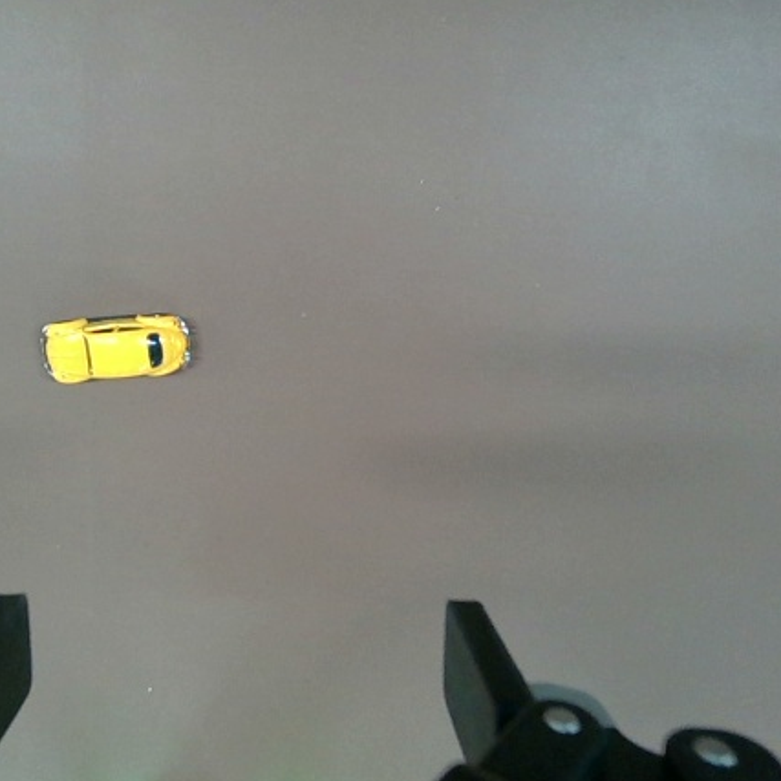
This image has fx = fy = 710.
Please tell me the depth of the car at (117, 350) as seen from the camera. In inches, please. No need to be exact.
20in
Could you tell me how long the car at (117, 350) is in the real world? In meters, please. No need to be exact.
0.11m
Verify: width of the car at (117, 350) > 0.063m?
no
